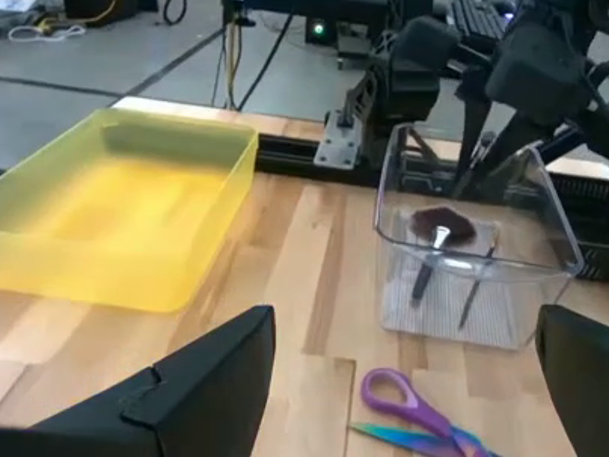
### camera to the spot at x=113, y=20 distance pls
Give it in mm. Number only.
4364

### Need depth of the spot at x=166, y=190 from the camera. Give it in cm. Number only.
56.8

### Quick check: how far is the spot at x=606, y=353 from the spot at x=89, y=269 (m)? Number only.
0.385

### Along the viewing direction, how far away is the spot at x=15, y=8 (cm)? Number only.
395.7

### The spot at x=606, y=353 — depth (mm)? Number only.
75

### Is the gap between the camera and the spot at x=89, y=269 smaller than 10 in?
nope

